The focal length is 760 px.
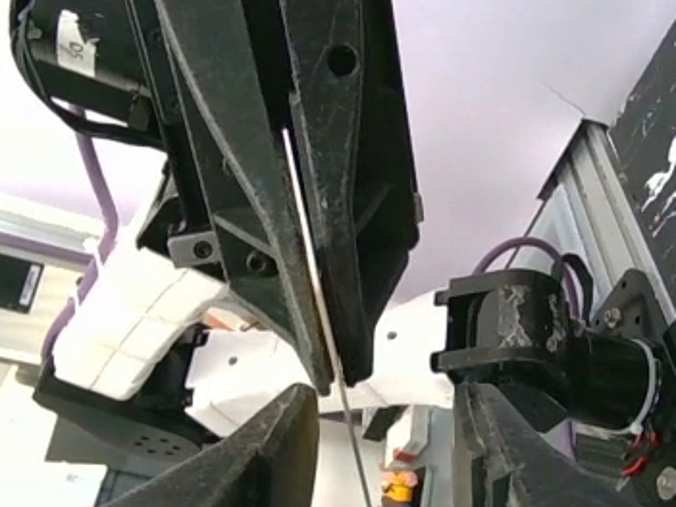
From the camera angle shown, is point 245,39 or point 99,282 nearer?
point 245,39

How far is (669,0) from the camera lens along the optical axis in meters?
0.611

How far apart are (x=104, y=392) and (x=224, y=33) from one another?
351 mm

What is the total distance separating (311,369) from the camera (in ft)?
0.549

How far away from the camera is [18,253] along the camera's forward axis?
79.6 centimetres

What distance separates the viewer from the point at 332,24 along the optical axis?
19.5 centimetres

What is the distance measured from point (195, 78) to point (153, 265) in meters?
0.205

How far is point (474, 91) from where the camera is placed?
69.4 centimetres

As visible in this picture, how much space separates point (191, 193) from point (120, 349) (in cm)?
24.6

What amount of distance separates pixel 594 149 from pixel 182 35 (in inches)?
22.21

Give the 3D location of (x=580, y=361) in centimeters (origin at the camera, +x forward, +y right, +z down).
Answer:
(44.4, 14.7, 6.5)

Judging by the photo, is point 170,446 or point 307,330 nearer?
point 307,330

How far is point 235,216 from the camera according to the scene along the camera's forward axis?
0.216 meters

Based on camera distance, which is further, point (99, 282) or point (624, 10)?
point (624, 10)

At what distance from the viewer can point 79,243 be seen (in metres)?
0.789

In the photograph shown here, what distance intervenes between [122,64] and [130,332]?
19.9 centimetres

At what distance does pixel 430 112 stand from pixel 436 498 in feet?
1.377

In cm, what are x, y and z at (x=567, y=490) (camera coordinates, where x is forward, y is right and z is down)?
(8.3, 2.6, 2.7)

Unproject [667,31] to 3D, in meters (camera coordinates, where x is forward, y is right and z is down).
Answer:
(0.608, 0.271, -0.183)

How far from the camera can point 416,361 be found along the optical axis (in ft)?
1.479

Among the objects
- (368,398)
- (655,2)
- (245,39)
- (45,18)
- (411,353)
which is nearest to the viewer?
(245,39)

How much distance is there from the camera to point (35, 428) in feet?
9.332

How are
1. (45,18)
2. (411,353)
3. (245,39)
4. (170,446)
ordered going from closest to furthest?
(245,39) < (45,18) < (411,353) < (170,446)
